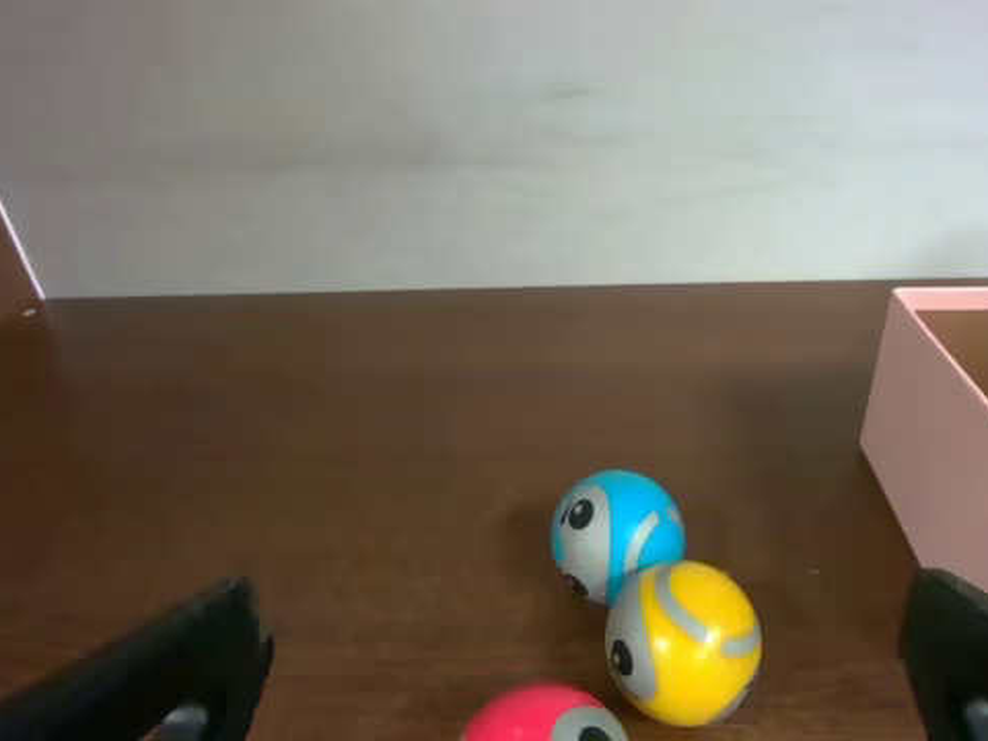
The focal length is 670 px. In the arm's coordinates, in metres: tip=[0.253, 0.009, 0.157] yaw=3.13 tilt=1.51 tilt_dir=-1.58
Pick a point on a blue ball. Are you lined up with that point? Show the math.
Blue ball: pixel (618, 527)
Where the gripper would land, going straight down: below the picture
Gap right in the picture ≈ 0.008 m
Gap up in the picture ≈ 0.141 m
Picture right, in the arm's axes = (cos(yaw), sin(yaw)) = (cos(3.13), sin(3.13)) = (-1.000, 0.012)
Picture up, in the arm's axes = (-sin(yaw), cos(yaw)) = (-0.012, -1.000)
Move = gap right × picture right + gap up × picture up = 0.008 × (-1.000, 0.012) + 0.141 × (-0.012, -1.000) = (-0.010, -0.141) m
New position = tip + move = (0.253, 0.009) + (-0.010, -0.141) = (0.243, -0.132) m
Distance to move = √((-0.010)² + (-0.141)²) = 0.141 m
Lined up (within 0.02 m)? 0.141 ≥ 0.02, so no
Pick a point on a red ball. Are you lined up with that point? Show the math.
Red ball: pixel (540, 711)
Where the gripper would land, going straight down: below the picture
Gap right in the picture ≈ -0.018 m
Gap up in the picture ≈ 0.059 m
Picture right, in the arm's axes = (cos(yaw), sin(yaw)) = (cos(3.13), sin(3.13)) = (-1.000, 0.012)
Picture up, in the arm's axes = (-sin(yaw), cos(yaw)) = (-0.012, -1.000)
Move = gap right × picture right + gap up × picture up = -0.018 × (-1.000, 0.012) + 0.059 × (-0.012, -1.000) = (0.017, -0.059) m
New position = tip + move = (0.253, 0.009) + (0.017, -0.059) = (0.270, -0.050) m
Distance to move = √(0.017² + (-0.059)²) = 0.061 m
Lined up (within 0.02 m)? 0.061 ≥ 0.02, so no
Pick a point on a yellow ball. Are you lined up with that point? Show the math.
Yellow ball: pixel (682, 620)
Where the gripper would land, going straight down: below the picture
Gap right in the picture ≈ 0.029 m
Gap up in the picture ≈ 0.092 m
Picture right, in the arm's axes = (cos(yaw), sin(yaw)) = (cos(3.13), sin(3.13)) = (-1.000, 0.012)
Picture up, in the arm's axes = (-sin(yaw), cos(yaw)) = (-0.012, -1.000)
Move = gap right × picture right + gap up × picture up = 0.029 × (-1.000, 0.012) + 0.092 × (-0.012, -1.000) = (-0.030, -0.092) m
New position = tip + move = (0.253, 0.009) + (-0.030, -0.092) = (0.223, -0.083) m
Distance to move = √((-0.030)² + (-0.092)²) = 0.097 m
Lined up (within 0.02 m)? 0.097 ≥ 0.02, so no
